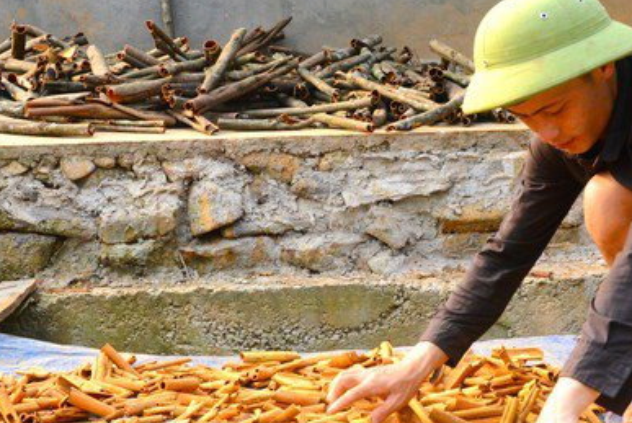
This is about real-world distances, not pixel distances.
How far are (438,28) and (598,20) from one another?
3813 millimetres

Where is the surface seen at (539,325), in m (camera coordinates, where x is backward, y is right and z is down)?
(-5.00, 0.94, 0.48)

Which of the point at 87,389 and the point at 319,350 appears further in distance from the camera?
the point at 319,350

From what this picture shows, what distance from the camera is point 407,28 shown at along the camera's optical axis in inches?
252

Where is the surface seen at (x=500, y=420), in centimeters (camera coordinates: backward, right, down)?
(-311, 48, 55)

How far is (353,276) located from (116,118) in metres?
1.24

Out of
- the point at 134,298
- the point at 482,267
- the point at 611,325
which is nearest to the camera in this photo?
the point at 611,325

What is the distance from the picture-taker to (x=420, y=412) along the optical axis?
9.97ft

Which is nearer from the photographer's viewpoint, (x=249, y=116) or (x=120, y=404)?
(x=120, y=404)

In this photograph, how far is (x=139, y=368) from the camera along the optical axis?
3626mm

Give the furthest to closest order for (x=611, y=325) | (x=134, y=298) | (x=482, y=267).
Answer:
(x=134, y=298) → (x=482, y=267) → (x=611, y=325)

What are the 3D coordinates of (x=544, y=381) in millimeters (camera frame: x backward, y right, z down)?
(-3349, 641, 477)

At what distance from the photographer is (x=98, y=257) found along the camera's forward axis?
5.07 m

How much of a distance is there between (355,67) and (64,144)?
1.62 metres

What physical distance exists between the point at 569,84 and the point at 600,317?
0.51m

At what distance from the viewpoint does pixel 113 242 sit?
504 centimetres

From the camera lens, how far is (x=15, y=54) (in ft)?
19.5

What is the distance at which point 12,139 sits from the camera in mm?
5052

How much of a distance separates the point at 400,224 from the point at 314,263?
405 mm

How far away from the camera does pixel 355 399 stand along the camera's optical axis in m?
2.92

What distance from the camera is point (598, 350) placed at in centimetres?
245

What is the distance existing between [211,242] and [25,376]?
1638 mm

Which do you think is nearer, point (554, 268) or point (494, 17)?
point (494, 17)
